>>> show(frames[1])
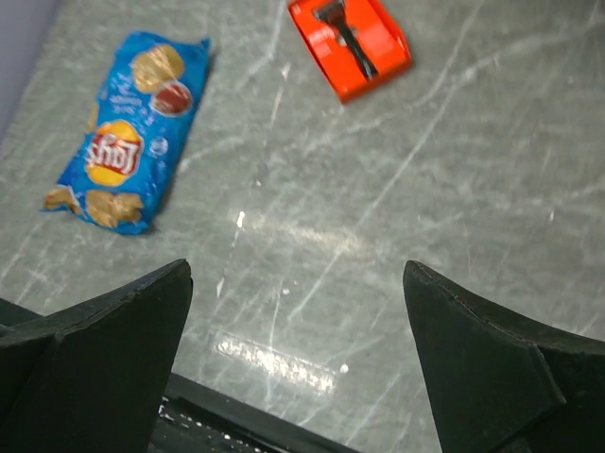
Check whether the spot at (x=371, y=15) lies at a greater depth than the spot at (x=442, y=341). yep
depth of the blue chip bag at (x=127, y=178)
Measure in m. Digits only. 0.504
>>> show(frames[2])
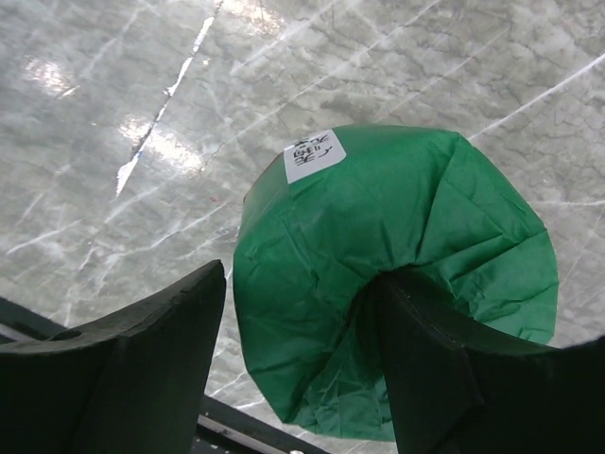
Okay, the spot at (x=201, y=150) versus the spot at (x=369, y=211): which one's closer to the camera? spot at (x=369, y=211)
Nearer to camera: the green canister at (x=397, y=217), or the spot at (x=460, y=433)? spot at (x=460, y=433)
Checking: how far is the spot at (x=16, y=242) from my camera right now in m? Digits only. 0.223
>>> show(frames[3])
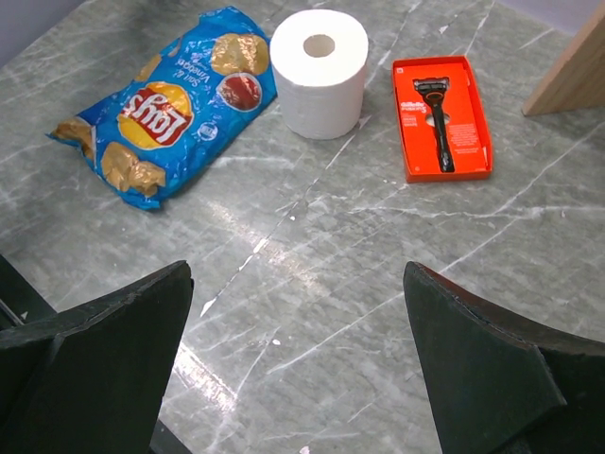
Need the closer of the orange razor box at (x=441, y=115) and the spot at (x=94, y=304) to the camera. spot at (x=94, y=304)
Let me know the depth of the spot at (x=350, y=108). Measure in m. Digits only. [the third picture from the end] 0.461
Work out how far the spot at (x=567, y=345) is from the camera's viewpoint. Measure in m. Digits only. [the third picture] 0.066
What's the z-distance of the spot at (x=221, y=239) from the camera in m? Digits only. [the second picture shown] 0.228
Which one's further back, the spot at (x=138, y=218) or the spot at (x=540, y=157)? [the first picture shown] spot at (x=138, y=218)
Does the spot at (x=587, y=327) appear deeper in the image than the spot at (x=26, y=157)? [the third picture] nope
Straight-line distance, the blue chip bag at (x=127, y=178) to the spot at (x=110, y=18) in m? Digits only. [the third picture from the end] 0.337
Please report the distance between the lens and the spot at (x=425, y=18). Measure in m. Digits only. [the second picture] 0.194
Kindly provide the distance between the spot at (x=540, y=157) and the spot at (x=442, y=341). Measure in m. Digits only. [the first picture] 0.360
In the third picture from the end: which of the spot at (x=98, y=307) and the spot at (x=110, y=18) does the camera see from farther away spot at (x=110, y=18)
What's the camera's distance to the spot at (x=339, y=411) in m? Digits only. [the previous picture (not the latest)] 0.129
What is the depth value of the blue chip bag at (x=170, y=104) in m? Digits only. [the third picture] 0.468
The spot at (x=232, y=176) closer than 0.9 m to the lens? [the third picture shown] yep
